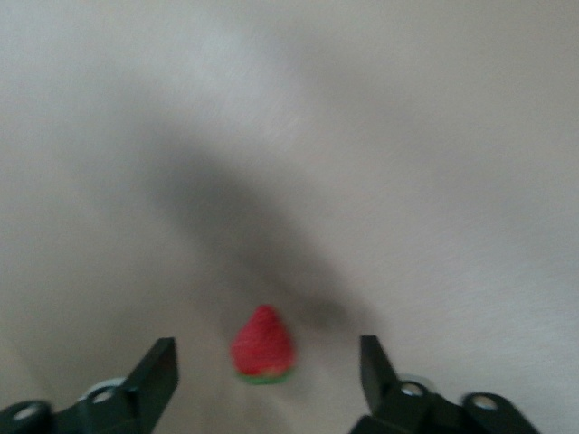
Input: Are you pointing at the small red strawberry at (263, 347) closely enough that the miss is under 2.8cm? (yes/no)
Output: Yes.
